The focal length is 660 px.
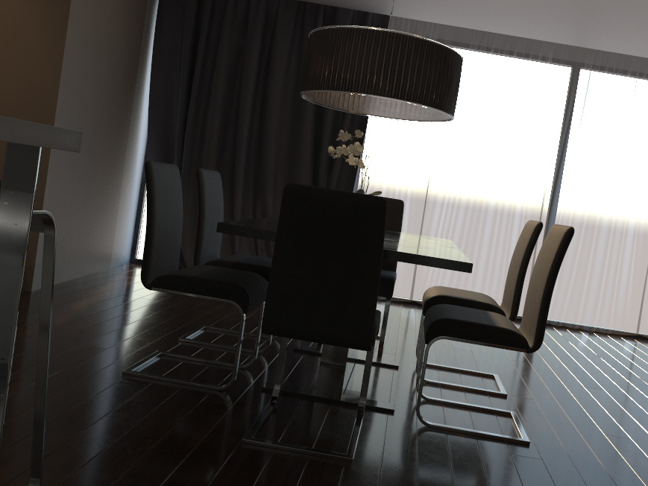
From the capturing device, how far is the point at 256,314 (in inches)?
186

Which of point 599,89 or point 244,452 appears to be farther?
point 599,89

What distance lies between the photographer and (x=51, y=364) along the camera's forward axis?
3055 millimetres

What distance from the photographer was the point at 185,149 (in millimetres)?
5866

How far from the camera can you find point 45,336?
5.96 feet

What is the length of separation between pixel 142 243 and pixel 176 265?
3.11 m

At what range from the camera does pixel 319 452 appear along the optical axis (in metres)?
2.42

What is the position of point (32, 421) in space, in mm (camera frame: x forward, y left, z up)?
(2408, 1014, -622)

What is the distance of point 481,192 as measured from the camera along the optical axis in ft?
19.7

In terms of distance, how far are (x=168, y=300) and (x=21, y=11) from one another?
213cm

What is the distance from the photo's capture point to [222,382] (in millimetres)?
3123

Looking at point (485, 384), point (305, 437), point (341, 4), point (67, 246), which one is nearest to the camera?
point (305, 437)

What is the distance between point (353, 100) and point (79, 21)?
228 centimetres

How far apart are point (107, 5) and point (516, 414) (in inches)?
156

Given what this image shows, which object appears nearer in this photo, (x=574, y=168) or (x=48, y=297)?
(x=48, y=297)

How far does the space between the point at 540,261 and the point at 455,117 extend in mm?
3235

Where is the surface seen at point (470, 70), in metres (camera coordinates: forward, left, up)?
(5.90, -1.35, 1.59)

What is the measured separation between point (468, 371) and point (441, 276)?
2.27m

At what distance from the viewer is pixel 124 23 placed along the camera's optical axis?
17.1 ft

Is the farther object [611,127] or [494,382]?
[611,127]

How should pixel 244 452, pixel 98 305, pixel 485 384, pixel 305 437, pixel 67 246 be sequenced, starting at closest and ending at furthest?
pixel 244 452 → pixel 305 437 → pixel 485 384 → pixel 98 305 → pixel 67 246

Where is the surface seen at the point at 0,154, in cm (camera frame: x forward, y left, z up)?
(443, 209, 58)

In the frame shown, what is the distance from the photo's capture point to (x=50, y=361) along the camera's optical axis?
3.08 m
